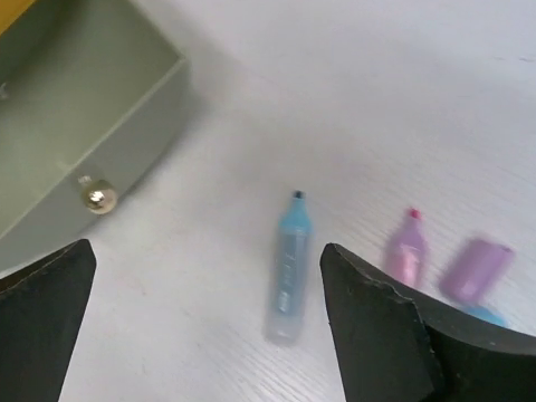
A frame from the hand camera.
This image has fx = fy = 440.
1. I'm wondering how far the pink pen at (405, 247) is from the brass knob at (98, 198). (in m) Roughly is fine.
I'd say 0.20m.
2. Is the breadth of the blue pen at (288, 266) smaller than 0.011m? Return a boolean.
false
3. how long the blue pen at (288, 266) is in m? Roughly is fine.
0.11m, roughly.
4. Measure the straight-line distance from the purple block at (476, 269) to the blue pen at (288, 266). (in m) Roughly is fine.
approx 0.11m
